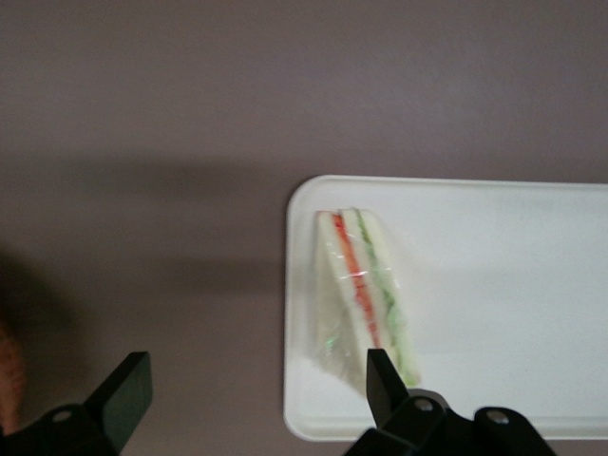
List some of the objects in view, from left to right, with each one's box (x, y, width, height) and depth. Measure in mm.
1. white rectangular tray: [284, 176, 324, 265], 345 mm
2. wrapped sandwich: [315, 209, 105, 185], 312 mm

